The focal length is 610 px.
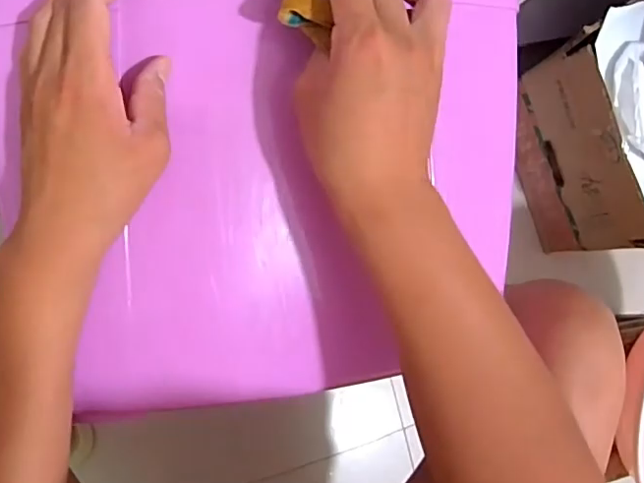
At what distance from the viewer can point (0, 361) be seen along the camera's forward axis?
253 mm

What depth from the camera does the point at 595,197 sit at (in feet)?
2.680

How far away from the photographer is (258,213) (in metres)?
0.335

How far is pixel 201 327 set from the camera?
339mm

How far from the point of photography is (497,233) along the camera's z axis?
0.406 metres

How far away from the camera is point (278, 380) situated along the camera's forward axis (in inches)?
14.06

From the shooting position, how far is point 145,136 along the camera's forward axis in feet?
0.887

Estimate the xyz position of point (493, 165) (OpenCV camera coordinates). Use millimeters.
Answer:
(116, -49, 396)

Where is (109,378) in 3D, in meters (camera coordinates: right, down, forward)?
(-0.125, 0.084, 0.339)

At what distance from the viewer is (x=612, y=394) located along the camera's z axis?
1.349ft

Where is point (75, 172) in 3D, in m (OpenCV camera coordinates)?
(-0.109, -0.030, 0.253)

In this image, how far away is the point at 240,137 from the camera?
1.064 ft
